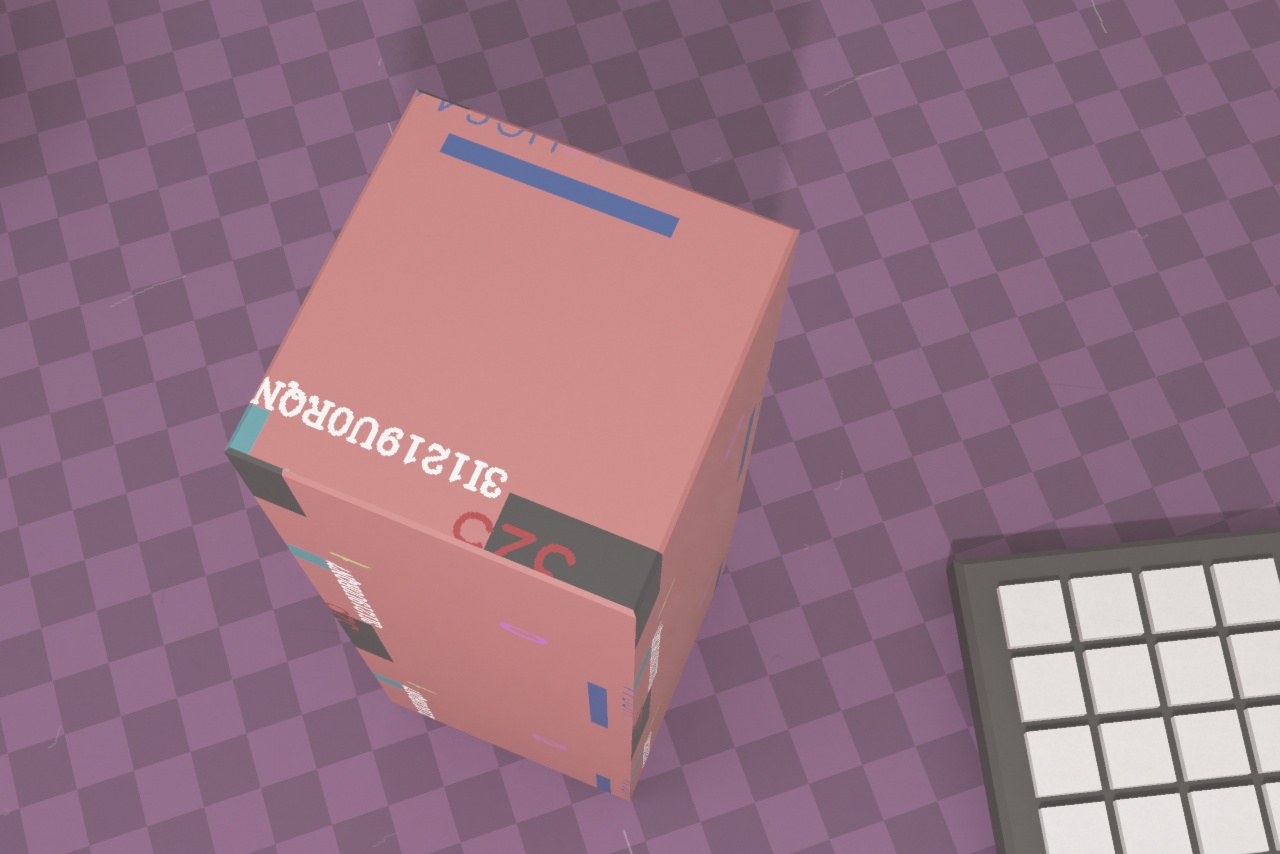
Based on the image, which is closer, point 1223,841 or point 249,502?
point 1223,841

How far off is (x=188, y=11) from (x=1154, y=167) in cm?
29.7

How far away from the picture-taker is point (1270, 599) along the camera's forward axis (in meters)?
0.427

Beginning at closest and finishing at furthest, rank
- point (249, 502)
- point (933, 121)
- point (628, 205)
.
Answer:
point (628, 205)
point (249, 502)
point (933, 121)

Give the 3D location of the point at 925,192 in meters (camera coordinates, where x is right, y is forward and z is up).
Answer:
(0.085, 0.487, 0.069)

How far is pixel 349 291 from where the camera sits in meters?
0.258

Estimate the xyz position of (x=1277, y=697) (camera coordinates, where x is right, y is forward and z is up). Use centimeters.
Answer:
(16.3, 42.1, -6.9)

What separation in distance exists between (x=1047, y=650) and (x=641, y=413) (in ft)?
0.695

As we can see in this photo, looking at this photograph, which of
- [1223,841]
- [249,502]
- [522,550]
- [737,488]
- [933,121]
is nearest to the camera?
[522,550]

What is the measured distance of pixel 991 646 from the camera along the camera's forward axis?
1.395 ft

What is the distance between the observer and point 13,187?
48.5cm

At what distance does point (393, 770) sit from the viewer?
42.6cm

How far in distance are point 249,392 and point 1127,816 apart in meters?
0.260

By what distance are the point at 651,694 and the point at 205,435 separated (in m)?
0.176

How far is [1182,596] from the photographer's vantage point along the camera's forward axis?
0.427 metres

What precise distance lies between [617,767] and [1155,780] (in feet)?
0.452

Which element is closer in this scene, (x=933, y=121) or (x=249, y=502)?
(x=249, y=502)

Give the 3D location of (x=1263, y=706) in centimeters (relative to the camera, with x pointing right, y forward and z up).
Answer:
(15.9, 42.1, -7.1)

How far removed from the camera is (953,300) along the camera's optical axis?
47.5 centimetres

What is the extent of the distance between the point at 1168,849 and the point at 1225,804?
1.9 cm

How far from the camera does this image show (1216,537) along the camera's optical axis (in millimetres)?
437

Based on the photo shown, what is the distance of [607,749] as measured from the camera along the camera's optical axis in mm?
361

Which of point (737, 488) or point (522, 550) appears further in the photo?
point (737, 488)
